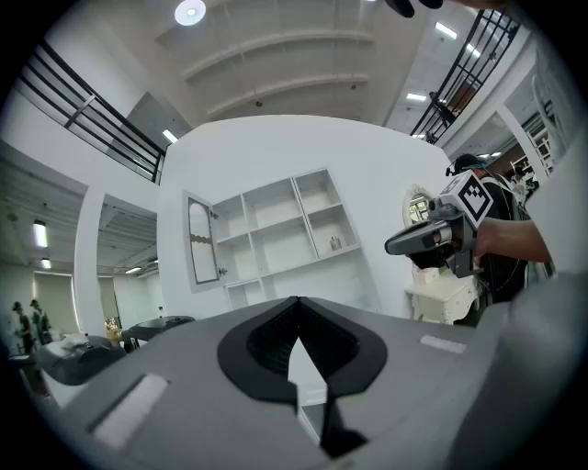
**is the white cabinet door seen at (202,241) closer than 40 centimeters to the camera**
nope

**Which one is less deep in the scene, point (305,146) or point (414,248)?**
point (414,248)

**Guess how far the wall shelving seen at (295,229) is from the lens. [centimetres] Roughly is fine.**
114 centimeters

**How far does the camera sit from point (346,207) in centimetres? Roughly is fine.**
90 centimeters

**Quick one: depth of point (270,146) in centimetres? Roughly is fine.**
132 centimeters

